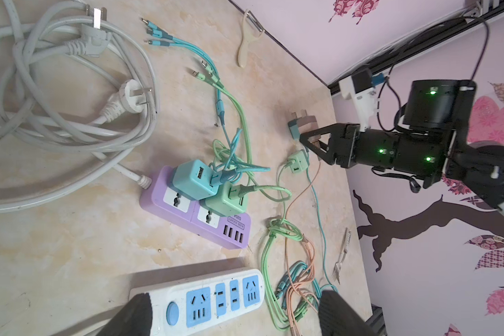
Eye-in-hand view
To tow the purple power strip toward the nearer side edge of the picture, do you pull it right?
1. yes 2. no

2.

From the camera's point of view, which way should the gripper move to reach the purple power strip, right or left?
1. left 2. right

1.

